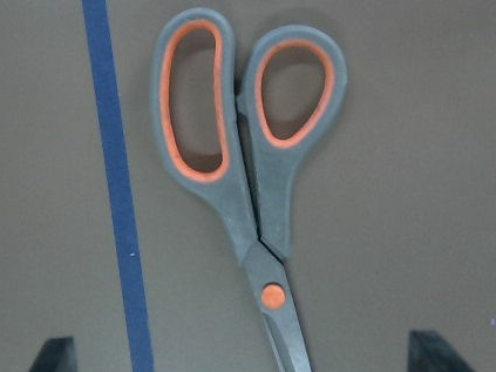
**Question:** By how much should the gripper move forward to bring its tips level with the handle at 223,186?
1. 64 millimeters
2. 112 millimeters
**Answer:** 1

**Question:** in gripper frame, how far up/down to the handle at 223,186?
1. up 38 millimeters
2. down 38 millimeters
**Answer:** 1

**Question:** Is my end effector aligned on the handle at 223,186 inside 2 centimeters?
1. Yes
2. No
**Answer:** 2

